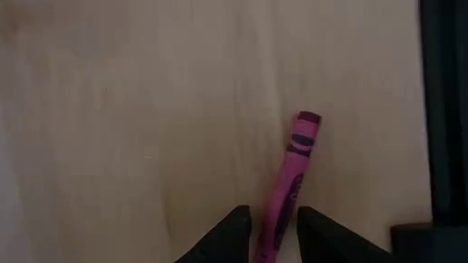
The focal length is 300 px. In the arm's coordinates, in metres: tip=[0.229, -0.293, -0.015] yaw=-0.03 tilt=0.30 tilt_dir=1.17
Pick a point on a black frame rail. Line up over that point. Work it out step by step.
Black frame rail: pixel (452, 109)
Going straight down, the gripper lands at: (275, 218)
Error right in the image: about 0.062 m
Error up in the image: about 0.040 m
Image right, in the arm's axes = (cos(yaw), sin(yaw)) = (cos(-0.03), sin(-0.03)) = (1.000, -0.030)
Image up, in the arm's axes = (-sin(yaw), cos(yaw)) = (0.030, 1.000)
Move = error right * image right + error up * image up = 0.062 * (1.000, -0.030) + 0.040 * (0.030, 1.000) = (0.063, 0.038) m
New position = tip + move = (0.229, -0.293) + (0.063, 0.038) = (0.292, -0.255) m
Distance to move = sqrt(0.063^2 + 0.038^2) = 0.074 m
Lined up before moving (within 0.02 m)? 0.074 >= 0.02, so no
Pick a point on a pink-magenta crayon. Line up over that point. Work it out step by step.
Pink-magenta crayon: pixel (287, 178)
Going straight down, the gripper lands at: (275, 218)
Error right in the image: about 0.002 m
Error up in the image: about 0.016 m
Image right, in the arm's axes = (cos(yaw), sin(yaw)) = (cos(-0.03), sin(-0.03)) = (1.000, -0.030)
Image up, in the arm's axes = (-sin(yaw), cos(yaw)) = (0.030, 1.000)
Move = error right * image right + error up * image up = 0.002 * (1.000, -0.030) + 0.016 * (0.030, 1.000) = (0.002, 0.016) m
New position = tip + move = (0.229, -0.293) + (0.002, 0.016) = (0.231, -0.277) m
Distance to move = sqrt(0.002^2 + 0.016^2) = 0.016 m
Lined up before moving (within 0.02 m)? 0.016 < 0.02, so yes
